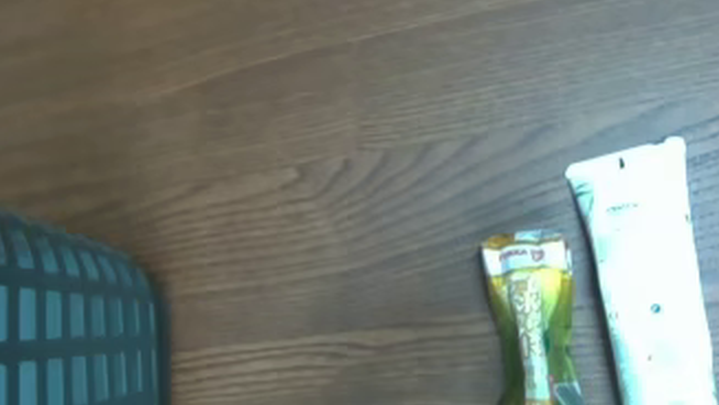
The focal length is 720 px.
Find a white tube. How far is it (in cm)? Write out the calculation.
Location: (627, 183)
Edge pixels: (609, 337), (707, 324)
Apparent size = √((707 − 609)² + (337 − 324)²) = 99 px
Real size ≈ 5.6 cm
Distance = focal length × real size ÷ apparent size = 720 × 5.6 ÷ 99 = 40.7 cm
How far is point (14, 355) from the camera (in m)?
0.332
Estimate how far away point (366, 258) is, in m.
0.507
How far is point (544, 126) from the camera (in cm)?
49.6
